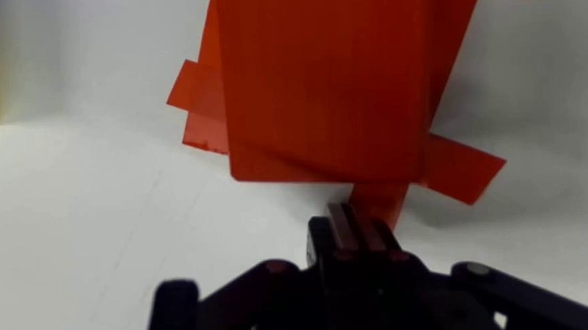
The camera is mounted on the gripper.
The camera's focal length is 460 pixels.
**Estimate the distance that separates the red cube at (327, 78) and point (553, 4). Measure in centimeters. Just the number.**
8.0

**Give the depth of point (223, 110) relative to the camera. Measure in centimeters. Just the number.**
16.9

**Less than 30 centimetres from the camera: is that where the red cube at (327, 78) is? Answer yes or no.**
yes

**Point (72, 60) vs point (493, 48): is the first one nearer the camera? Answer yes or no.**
no

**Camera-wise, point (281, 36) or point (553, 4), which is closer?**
point (281, 36)

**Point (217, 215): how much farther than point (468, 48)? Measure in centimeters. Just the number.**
3.1

